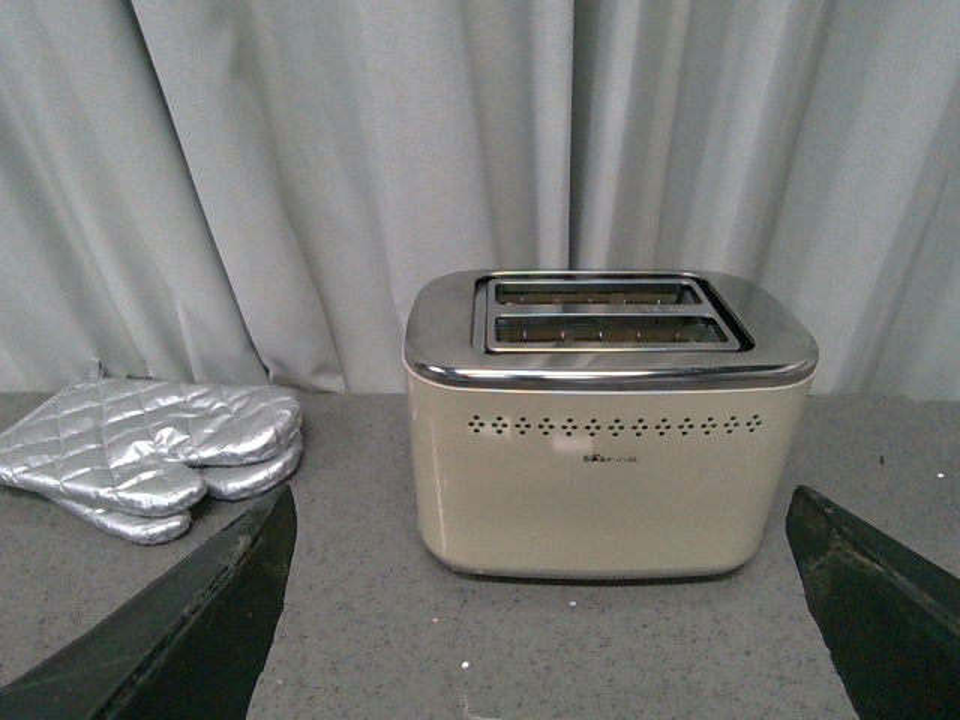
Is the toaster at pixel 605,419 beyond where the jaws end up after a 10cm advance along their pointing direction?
yes
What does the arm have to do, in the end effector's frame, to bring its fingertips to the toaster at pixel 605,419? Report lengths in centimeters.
right 6.1, down 12.5, forward 20.2
